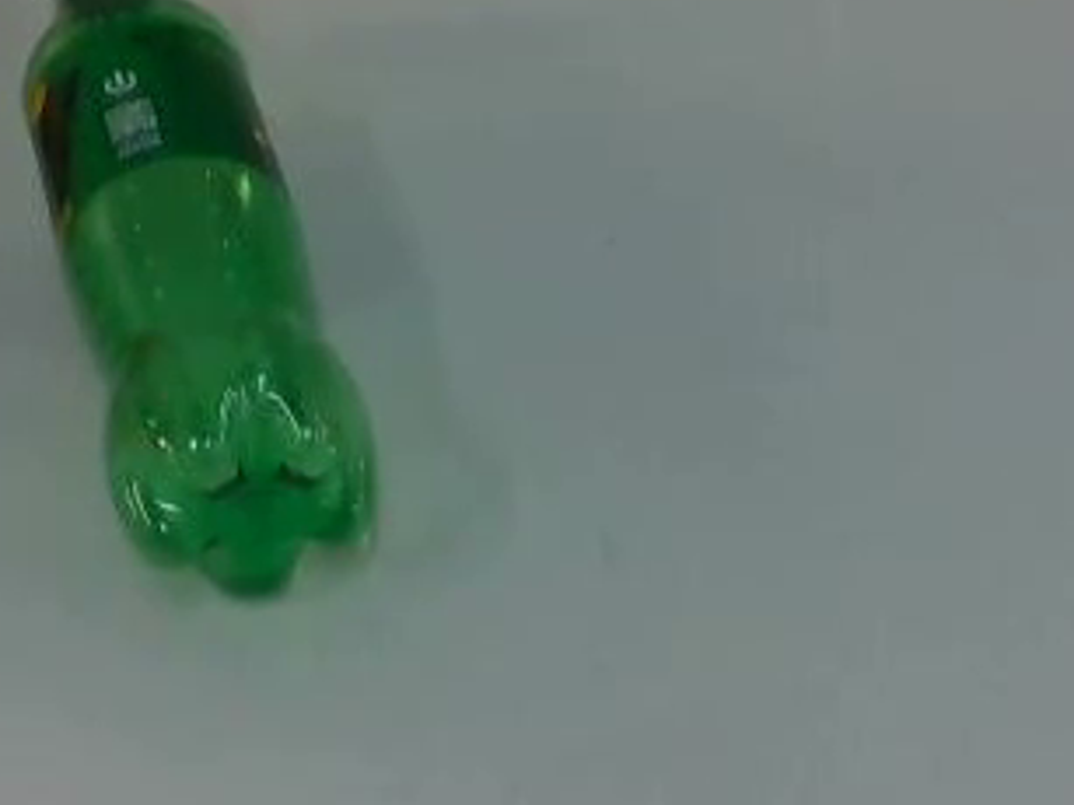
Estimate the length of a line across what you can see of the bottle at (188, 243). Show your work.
Actual size: about 5.6 cm
Edge pixels: (72, 282), (291, 209)
Apparent size = sqrt((291 - 72)^2 + (282 - 209)^2) = 231 px
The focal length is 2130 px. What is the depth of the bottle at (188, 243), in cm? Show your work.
Distance from the camera = focal length * actual size / apparent size = 2130 * 5.6 / 231 = 51.6 cm
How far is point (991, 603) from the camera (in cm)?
50.0
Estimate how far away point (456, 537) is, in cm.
51.6
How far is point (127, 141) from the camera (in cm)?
52.1
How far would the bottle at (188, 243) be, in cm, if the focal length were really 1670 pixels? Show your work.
Distance from the camera = focal length * actual size / apparent size = 1670 * 5.6 / 231 = 40.5 cm
